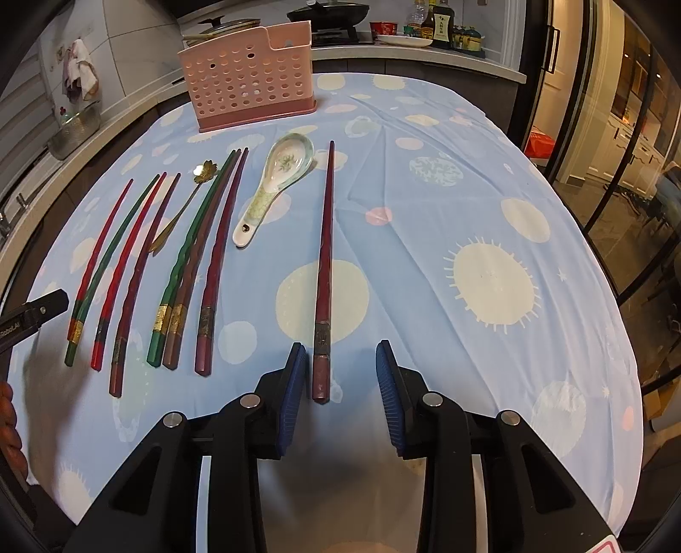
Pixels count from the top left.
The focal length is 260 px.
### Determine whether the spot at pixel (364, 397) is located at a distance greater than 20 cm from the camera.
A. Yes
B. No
B

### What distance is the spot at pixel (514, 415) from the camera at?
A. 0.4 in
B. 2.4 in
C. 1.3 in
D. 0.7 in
B

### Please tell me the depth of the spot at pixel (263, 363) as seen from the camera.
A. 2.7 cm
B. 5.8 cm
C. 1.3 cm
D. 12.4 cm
D

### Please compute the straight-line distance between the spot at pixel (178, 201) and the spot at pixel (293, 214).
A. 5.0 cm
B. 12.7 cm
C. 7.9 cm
B

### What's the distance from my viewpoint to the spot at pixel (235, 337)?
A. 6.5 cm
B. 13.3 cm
B

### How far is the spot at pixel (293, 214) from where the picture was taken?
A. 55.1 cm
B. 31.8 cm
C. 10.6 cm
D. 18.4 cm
D

